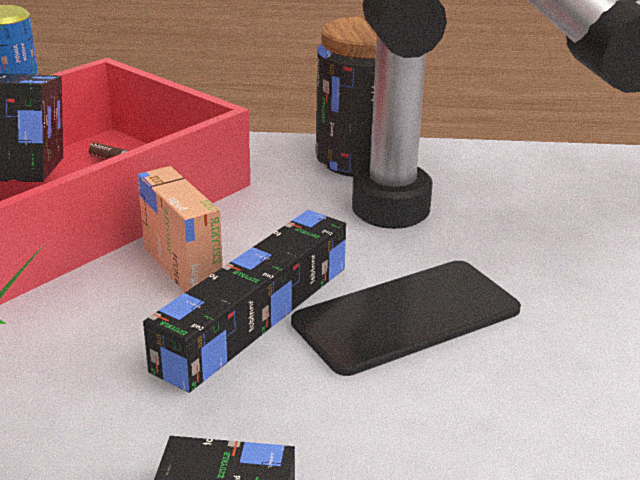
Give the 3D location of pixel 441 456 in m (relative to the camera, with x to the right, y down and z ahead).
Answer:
(0.072, 0.128, 0.529)

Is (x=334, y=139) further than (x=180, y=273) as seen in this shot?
Yes

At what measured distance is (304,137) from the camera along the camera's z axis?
36.33 inches

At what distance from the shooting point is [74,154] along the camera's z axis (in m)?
0.872

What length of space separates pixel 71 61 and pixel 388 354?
8.747 ft

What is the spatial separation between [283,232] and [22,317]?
19.8 centimetres

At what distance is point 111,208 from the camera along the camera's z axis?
27.81 inches

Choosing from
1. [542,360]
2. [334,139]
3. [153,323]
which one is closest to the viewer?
[153,323]

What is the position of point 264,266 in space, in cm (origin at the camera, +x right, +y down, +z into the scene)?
(-3.9, 1.9, 62.6)

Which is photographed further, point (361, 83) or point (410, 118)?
point (361, 83)

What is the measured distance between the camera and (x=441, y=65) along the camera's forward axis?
9.997ft

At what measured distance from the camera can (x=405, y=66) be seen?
2.297 ft

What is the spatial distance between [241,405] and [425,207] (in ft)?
0.904

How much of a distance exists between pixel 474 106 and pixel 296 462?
7.630ft

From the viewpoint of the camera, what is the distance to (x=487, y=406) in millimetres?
568

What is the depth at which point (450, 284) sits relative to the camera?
674 mm

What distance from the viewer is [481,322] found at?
0.635m
